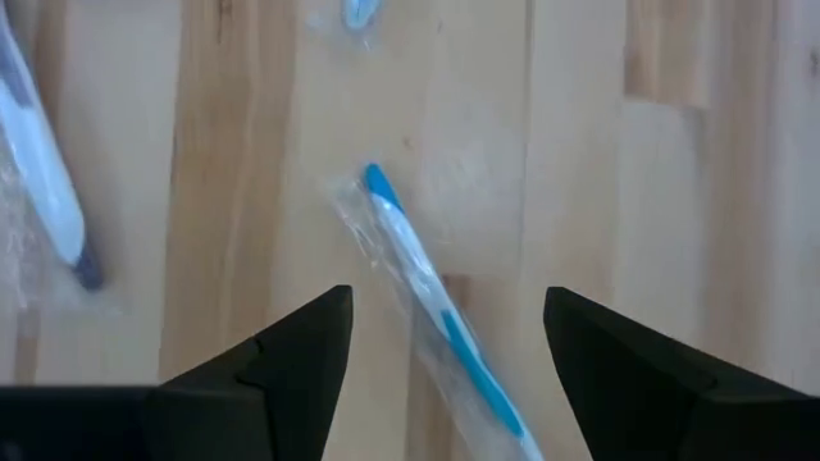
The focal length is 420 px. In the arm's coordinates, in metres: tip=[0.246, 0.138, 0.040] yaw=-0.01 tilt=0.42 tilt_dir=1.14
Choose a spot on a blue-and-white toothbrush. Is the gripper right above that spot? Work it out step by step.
Blue-and-white toothbrush: pixel (429, 301)
Spot straight below the gripper: (413, 282)
Error right in the image ≈ 0.006 m
Error up in the image ≈ -0.008 m
Image right, in the arm's axes = (cos(yaw), sin(yaw)) = (cos(-0.01), sin(-0.01)) = (1.000, -0.010)
Image up, in the arm's axes = (-sin(yaw), cos(yaw)) = (0.010, 1.000)
Move = error right × image right + error up × image up = 0.006 × (1.000, -0.010) + (-0.008) × (0.010, 1.000) = (0.006, -0.008) m
Target = tip + move = (0.246, 0.138) + (0.006, -0.008) = (0.252, 0.130) m
Length of the move = √(0.006² + (-0.008)²) = 0.010 m
Lined up (within 0.02 m)? 0.010 < 0.02, so yes
